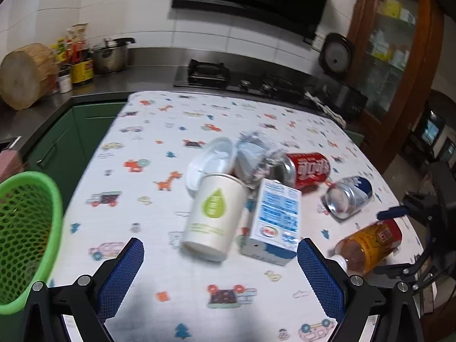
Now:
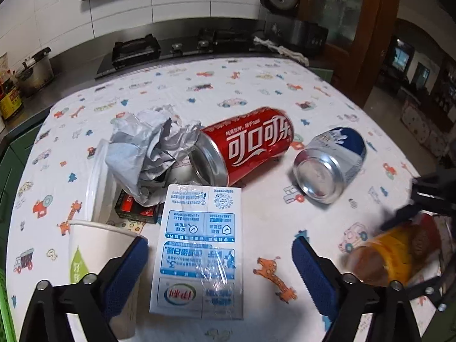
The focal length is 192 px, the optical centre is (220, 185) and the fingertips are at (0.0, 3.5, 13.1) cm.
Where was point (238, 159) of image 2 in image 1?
[302, 176]
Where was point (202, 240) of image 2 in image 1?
[281, 209]
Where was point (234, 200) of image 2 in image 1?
[298, 195]
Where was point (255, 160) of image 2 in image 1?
[308, 180]
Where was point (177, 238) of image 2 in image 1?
[268, 205]
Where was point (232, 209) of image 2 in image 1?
[296, 199]
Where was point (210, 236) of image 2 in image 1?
[285, 208]
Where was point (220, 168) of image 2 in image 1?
[292, 177]
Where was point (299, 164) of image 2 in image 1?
[330, 189]
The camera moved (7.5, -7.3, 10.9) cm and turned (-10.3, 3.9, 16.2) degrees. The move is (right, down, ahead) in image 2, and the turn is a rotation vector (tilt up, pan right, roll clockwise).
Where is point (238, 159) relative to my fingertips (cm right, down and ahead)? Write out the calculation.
Same point in image 1: (302, 176)
Lens distortion: too large to triangulate
Depth: about 16.7 cm
Right of the camera = (x - centre x) * depth / focal length = (238 - 220) * 16.7 / 192 = 1.6 cm
Down from the camera = (y - centre y) * depth / focal length = (159 - 185) * 16.7 / 192 = -2.3 cm
Offset = (right, down, depth) - fingertips = (1.6, -2.3, 16.7) - (0.0, 3.5, 13.1) = (1.6, -5.8, 3.6) cm
Between the fingers? no
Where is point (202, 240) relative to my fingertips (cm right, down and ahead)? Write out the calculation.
Same point in image 1: (281, 209)
Lens distortion: small
Corrected for the turn = (281, 209) rotated by (10.3, -3.9, -16.2) degrees = (266, 159)
Parallax in y = 159 - 240 = -81 px
Pixels from centre = 159 - 185 = -26 px
Depth = (focal length * move down - pixels from centre * move ahead) / parallax = (192 * (-7.3) - (-26) * 10.9) / (-81) = (-1401.6 - (-283.4)) / (-81) = -1118.2 / (-81) = 13.8 cm
Right of the camera: about -1.4 cm
Down from the camera: about 4.1 cm
Offset = (right, down, depth) - fingertips = (-1.4, 4.1, 13.8) - (0.0, 3.5, 13.1) = (-1.4, 0.6, 0.7) cm
Between the fingers? maybe
